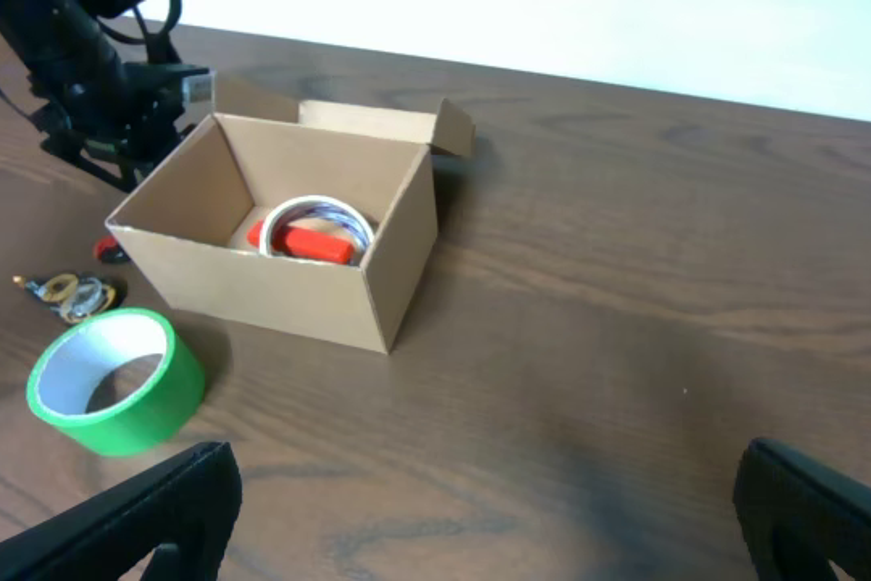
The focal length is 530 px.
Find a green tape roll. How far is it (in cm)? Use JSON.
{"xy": [128, 333], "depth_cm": 37.6}
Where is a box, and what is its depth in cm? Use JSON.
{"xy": [279, 147], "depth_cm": 44.2}
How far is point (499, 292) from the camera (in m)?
0.437
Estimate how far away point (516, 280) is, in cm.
44.6
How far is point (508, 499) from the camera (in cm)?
33.1
